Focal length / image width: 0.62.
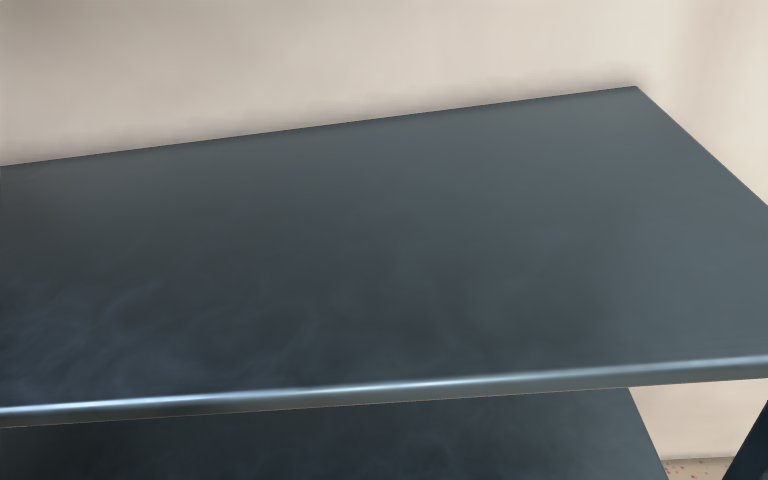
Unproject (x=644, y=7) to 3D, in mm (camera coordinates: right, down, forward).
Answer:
(354, -316, 655)

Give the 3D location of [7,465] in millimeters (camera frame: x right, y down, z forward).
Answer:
(-733, 439, 939)

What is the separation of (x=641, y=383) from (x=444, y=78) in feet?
1.687

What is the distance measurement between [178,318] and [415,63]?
0.482 meters

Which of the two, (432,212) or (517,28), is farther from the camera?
(517,28)

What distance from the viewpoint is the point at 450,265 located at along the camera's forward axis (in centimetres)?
46.2

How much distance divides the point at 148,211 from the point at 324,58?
1.072 ft

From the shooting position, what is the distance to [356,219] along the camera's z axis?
0.546 metres

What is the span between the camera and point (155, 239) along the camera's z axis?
0.573 metres

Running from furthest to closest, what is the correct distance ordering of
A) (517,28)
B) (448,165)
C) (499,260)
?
(517,28), (448,165), (499,260)

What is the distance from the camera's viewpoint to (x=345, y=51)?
0.699m

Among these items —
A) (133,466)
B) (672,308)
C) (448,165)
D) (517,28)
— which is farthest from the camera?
(133,466)

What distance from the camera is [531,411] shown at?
0.872 m

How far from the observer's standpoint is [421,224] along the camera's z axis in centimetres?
52.1

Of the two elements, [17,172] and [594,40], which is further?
[17,172]

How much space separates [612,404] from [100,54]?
101.2 cm

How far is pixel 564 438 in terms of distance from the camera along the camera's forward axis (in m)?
0.824

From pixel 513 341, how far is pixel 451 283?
0.276ft

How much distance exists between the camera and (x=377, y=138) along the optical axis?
2.309 feet

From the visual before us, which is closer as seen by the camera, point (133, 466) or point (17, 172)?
point (17, 172)

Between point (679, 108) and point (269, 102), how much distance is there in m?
0.632

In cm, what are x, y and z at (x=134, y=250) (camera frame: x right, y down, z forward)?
(-29.0, 1.2, 56.1)

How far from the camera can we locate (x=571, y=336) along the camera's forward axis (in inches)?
14.82
